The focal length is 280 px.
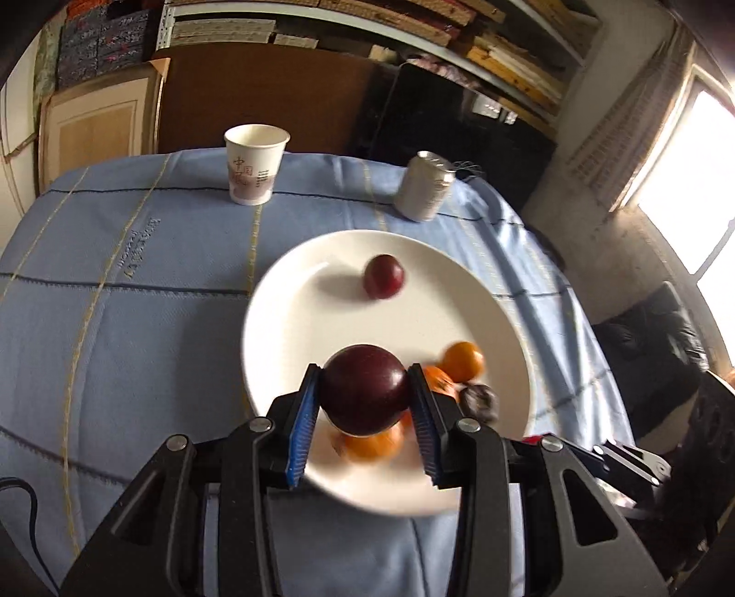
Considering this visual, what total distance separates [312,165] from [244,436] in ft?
1.34

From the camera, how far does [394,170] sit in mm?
445

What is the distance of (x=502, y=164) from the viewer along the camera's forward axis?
1.16 m

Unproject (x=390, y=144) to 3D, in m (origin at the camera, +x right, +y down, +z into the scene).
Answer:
(0.108, -0.639, 1.015)

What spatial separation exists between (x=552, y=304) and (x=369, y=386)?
1.349 feet

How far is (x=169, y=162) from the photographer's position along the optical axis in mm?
303

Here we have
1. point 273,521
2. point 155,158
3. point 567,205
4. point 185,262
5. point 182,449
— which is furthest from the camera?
point 567,205

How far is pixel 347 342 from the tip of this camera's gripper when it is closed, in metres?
0.10

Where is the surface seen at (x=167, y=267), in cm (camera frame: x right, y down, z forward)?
(-18.5, -3.4, 22.0)

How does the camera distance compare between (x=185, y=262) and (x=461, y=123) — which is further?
(x=461, y=123)

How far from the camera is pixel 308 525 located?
140 mm

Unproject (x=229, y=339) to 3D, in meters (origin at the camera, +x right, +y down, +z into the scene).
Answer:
(-0.105, 0.029, 0.203)

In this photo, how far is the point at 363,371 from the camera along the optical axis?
0.353 feet

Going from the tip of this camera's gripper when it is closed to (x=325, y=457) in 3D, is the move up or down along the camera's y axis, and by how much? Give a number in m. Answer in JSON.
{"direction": "down", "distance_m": 0.061}

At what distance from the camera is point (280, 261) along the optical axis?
21.6 cm

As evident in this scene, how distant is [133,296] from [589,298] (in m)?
1.65

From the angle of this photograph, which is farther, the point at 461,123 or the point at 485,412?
the point at 461,123

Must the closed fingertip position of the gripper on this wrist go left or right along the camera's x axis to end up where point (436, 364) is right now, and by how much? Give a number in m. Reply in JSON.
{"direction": "right", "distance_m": 0.067}

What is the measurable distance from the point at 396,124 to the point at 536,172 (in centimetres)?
85.2

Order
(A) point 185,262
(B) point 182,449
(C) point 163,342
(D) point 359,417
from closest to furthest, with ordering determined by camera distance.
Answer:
(B) point 182,449 → (D) point 359,417 → (C) point 163,342 → (A) point 185,262

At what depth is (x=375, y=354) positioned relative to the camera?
114mm

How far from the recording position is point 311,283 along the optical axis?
24.1cm

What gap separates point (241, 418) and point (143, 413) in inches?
3.03

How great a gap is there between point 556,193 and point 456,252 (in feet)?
4.51

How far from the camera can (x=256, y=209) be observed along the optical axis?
304mm

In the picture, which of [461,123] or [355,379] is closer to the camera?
[355,379]

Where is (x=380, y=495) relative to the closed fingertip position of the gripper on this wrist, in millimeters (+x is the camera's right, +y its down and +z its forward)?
(11, 85, 15)
